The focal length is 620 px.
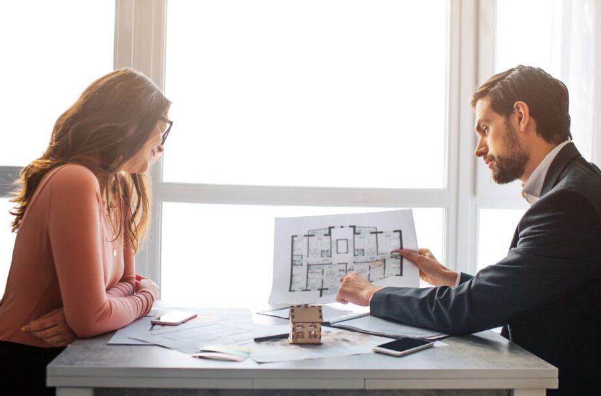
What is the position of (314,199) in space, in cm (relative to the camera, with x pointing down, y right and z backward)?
(1, 5, -243)

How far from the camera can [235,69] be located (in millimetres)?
2457

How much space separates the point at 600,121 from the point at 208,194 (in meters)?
1.48

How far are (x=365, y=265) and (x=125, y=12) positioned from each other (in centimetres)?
144

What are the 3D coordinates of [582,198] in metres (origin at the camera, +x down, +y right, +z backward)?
(0.00, 0.62, -1.36)

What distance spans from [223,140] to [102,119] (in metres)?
0.98

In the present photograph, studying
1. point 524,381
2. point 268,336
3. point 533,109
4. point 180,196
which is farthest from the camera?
point 180,196

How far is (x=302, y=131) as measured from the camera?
8.07ft

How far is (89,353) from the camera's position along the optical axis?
1148 millimetres

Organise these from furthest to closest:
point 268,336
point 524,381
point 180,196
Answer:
point 180,196 → point 268,336 → point 524,381

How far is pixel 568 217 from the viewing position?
135 cm

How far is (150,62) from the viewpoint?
2.42 m

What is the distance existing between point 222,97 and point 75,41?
61 centimetres

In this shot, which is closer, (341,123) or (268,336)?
(268,336)

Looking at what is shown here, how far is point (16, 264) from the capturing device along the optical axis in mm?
1312

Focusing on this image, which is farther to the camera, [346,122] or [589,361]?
[346,122]

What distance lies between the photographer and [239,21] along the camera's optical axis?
247cm

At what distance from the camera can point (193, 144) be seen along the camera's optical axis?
244 centimetres

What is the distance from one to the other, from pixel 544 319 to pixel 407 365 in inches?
17.2

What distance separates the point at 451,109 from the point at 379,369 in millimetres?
1642

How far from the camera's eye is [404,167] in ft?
8.21

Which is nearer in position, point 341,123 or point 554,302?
point 554,302

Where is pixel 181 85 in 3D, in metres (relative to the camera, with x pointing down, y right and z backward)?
(-0.44, -0.47, -2.45)
